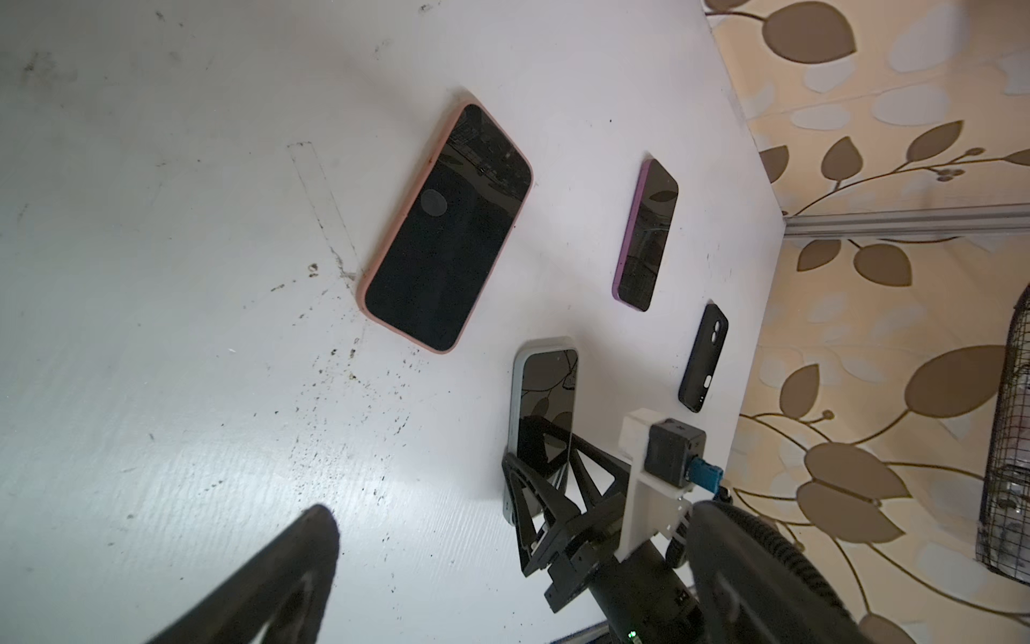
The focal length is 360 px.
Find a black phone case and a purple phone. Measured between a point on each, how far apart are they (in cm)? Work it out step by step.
Black phone case: at (706, 350), depth ≈ 55.6 cm
Purple phone: at (656, 195), depth ≈ 39.5 cm
Difference across the image ≈ 22.2 cm
Depth difference = 55.6 - 39.5 = 16.1 cm
Distance = sqrt(difference across the image^2 + depth difference^2) = sqrt(22.2^2 + 16.1^2) = 27.4 cm
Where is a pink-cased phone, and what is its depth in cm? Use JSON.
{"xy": [470, 101], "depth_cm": 23.5}
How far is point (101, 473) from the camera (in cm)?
15.4
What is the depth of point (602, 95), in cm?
33.2
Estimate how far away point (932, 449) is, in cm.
58.1
